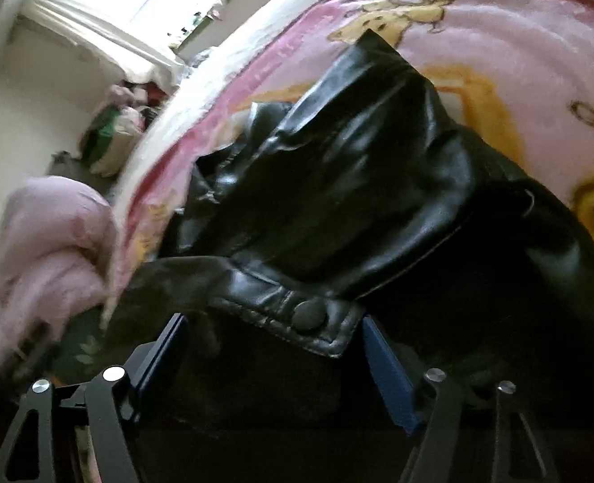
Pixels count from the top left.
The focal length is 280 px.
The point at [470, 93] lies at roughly 17 centimetres from the camera.
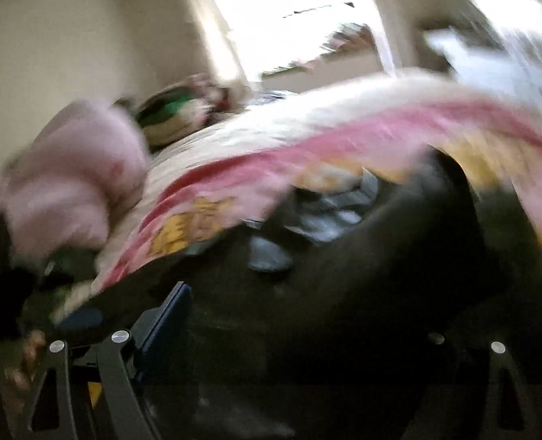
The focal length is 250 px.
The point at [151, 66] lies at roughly 239 centimetres from the camera.
